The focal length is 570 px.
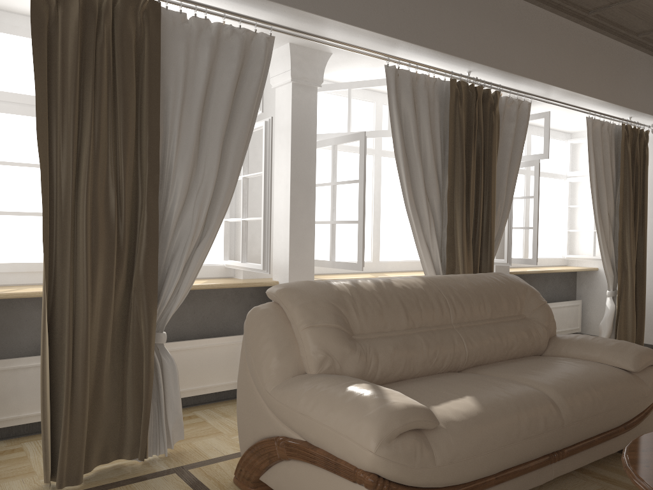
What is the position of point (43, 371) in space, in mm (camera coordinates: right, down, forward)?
(-1221, 547, 2442)

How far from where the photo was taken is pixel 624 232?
532 cm

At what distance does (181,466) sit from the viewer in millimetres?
2691

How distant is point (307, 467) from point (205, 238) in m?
1.30

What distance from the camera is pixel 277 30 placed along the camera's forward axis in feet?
10.2

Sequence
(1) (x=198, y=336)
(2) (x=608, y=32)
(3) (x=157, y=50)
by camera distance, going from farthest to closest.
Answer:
(2) (x=608, y=32), (1) (x=198, y=336), (3) (x=157, y=50)

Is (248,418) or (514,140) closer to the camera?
(248,418)

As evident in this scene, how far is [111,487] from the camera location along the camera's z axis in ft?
8.09

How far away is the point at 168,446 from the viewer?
286 centimetres

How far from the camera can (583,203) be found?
628cm

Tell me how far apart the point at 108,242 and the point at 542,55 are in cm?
347

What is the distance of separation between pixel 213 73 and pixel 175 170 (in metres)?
0.56

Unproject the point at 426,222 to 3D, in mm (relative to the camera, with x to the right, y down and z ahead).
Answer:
(679, -154, 3849)

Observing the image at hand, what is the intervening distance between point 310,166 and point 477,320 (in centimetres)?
147

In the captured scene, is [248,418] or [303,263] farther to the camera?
[303,263]

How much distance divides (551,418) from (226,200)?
6.07 ft

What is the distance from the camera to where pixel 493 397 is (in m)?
2.28

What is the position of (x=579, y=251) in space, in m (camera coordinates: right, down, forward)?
(2.83, 0.07, 6.32)

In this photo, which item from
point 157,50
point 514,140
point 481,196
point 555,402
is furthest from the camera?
point 514,140

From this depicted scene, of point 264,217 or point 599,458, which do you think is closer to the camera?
point 599,458

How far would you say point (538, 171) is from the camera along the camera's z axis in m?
4.88

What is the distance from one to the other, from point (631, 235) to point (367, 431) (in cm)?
444

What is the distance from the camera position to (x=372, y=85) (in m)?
4.03
